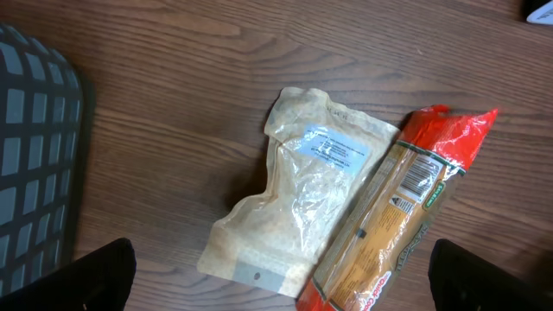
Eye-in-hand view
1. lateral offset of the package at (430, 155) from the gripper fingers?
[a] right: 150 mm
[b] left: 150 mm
[a] right: 150 mm
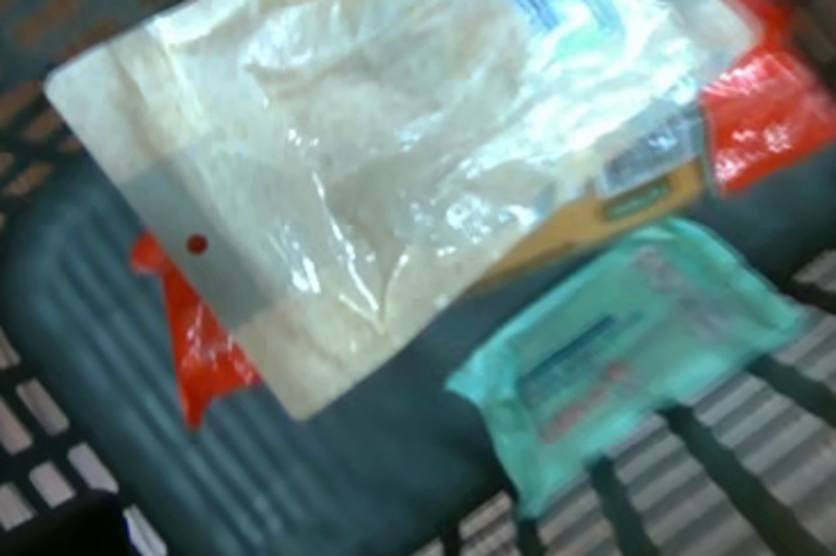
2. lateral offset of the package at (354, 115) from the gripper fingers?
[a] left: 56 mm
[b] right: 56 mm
[a] left: 56 mm
